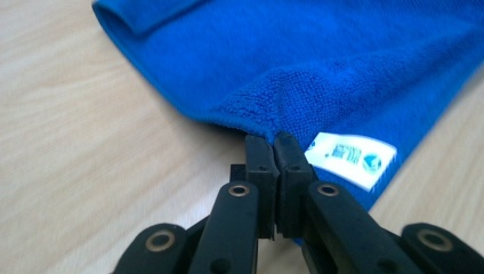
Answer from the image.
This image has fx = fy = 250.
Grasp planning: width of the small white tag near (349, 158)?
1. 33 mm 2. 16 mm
1
